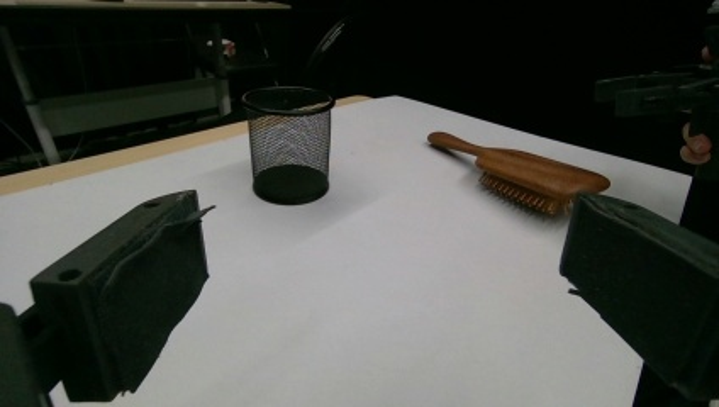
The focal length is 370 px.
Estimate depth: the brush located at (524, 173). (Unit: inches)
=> 15.4in
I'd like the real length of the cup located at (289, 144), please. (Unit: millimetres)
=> 126mm
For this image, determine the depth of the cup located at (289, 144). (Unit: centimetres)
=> 34.4cm
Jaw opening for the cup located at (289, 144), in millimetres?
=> 78mm
